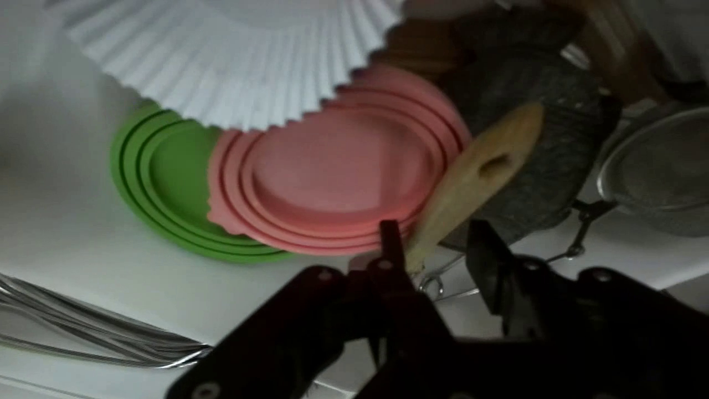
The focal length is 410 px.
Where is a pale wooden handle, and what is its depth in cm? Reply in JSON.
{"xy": [491, 161], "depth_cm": 13.9}
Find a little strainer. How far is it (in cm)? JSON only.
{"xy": [653, 178], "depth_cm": 13.2}
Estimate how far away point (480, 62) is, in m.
0.132
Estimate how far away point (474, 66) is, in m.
0.134
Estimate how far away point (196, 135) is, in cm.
15.7
